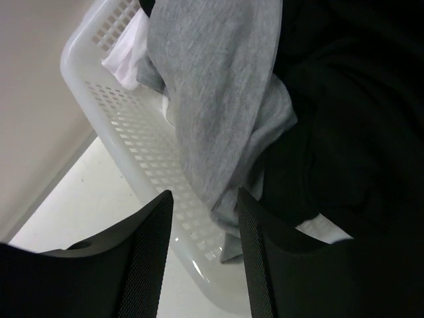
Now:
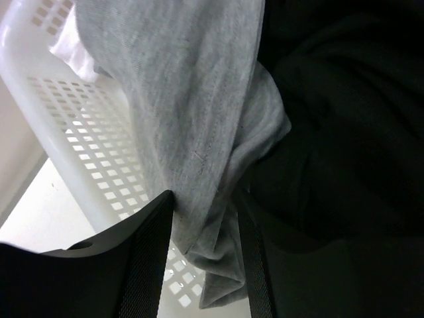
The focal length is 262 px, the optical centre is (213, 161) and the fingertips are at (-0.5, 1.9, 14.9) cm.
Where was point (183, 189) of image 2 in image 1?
[214, 156]
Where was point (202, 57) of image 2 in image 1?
[235, 63]
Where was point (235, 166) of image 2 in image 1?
[254, 143]
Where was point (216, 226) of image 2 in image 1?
[236, 190]
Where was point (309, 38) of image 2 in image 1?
[312, 54]
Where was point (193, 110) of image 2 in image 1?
[226, 98]
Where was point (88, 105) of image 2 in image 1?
[128, 107]
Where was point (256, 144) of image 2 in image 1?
[270, 128]
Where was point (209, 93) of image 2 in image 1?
[238, 87]
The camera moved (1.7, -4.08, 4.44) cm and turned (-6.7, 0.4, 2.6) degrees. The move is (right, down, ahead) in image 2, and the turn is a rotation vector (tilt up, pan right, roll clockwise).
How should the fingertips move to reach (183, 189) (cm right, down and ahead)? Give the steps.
Match in image 1: (214, 156)
Lens distortion: small
With the camera's turn undone = (214, 156) rotated by (6.7, -0.4, -2.6) degrees = (211, 125)
Shift in y = 125 - 189 = -64 px
Pixels from centre = 125 - 161 = -36 px
Depth = (focal length * move down - pixels from centre * move ahead) / shift = (262 * (-4.08) - (-36) * 4.44) / (-64) = (-1068.96 - (-159.84)) / (-64) = -909.12 / (-64) = 14.2 cm
Right of the camera = (x - centre x) * depth / focal length = (183 - 213) * 14.2 / 262 = -1.6 cm
Down from the camera = (y - centre y) * depth / focal length = (189 - 161) * 14.2 / 262 = 1.5 cm
From the fingertips = (right, down, depth) - fingertips = (-1.6, 1.5, 14.2) - (-0.5, 1.9, 14.9) = (-1.1, -0.4, -0.7) cm
Between the fingers? yes
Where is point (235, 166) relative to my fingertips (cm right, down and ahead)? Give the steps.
Match in image 1: (254, 143)
Lens distortion: small
With the camera's turn undone = (254, 143) rotated by (6.7, -0.4, -2.6) degrees = (251, 110)
Shift in y = 110 - 166 = -56 px
Pixels from centre = 110 - 161 = -51 px
Depth = (focal length * move down - pixels from centre * move ahead) / shift = (262 * (-4.08) - (-51) * 4.44) / (-56) = (-1068.96 - (-226.44)) / (-56) = -842.52 / (-56) = 15.0 cm
Right of the camera = (x - centre x) * depth / focal length = (235 - 213) * 15.0 / 262 = 1.3 cm
Down from the camera = (y - centre y) * depth / focal length = (166 - 161) * 15.0 / 262 = 0.3 cm
From the fingertips = (right, down, depth) - fingertips = (1.3, 0.3, 15.0) - (-0.5, 1.9, 14.9) = (1.8, -1.6, 0.1) cm
Between the fingers? maybe
